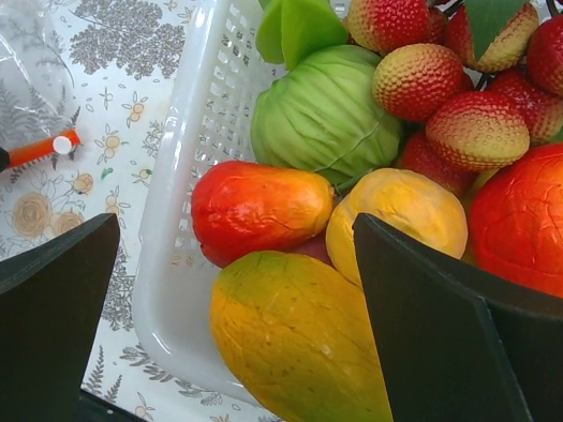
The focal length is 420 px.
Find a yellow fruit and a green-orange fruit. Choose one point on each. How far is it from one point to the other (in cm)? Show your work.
Yellow fruit: at (403, 197), depth ~ 17.3 cm
Green-orange fruit: at (477, 132), depth ~ 17.1 cm
Gap across the image ~ 4.0 cm
Depth gap = 17.3 - 17.1 = 0.2 cm
Total distance = sqrt(gap across the image**2 + depth gap**2) = sqrt(4.0**2 + 0.2**2) = 4.0 cm
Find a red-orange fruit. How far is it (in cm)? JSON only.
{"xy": [386, 19], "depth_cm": 19.6}
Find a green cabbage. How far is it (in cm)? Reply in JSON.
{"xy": [320, 122], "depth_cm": 22.0}
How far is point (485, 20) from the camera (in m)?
0.160
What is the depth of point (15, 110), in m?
0.396
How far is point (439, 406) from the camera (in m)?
0.086
